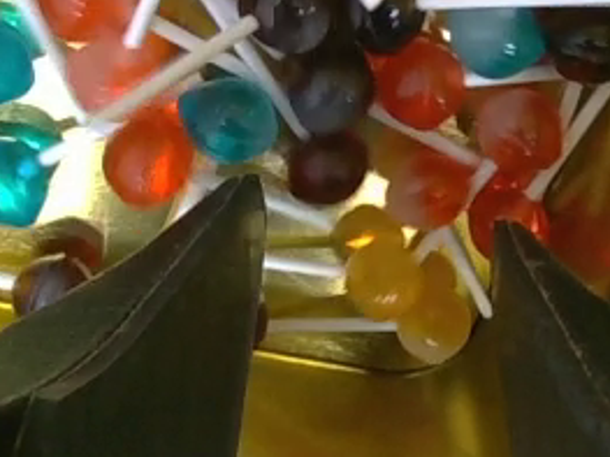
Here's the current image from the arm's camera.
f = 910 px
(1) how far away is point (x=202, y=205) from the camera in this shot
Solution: about 14.0 centimetres
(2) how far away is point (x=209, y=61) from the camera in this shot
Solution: about 14.0 centimetres
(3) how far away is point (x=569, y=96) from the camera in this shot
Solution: about 14.8 centimetres
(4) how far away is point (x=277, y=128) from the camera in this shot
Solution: about 14.8 centimetres
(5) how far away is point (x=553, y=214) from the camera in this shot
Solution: about 16.0 centimetres
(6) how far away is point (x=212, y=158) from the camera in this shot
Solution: about 15.0 centimetres
